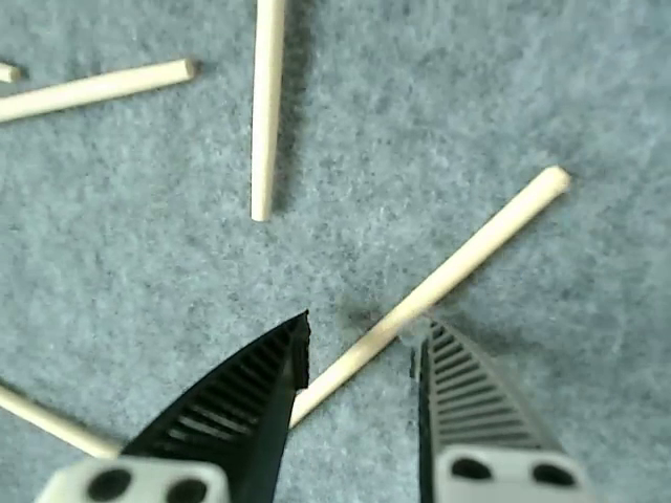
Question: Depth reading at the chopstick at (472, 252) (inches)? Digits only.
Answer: 5

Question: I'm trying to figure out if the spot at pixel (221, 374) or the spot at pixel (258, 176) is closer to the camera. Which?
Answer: spot at pixel (221, 374)

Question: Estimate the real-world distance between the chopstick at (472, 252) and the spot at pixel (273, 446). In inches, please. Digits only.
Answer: 3

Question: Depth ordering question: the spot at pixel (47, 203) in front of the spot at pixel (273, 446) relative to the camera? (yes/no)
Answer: No

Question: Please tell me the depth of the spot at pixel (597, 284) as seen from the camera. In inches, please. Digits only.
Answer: 5

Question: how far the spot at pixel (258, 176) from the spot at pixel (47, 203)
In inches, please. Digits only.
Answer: 3

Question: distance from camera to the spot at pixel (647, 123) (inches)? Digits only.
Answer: 4

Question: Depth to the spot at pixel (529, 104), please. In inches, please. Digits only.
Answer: 5

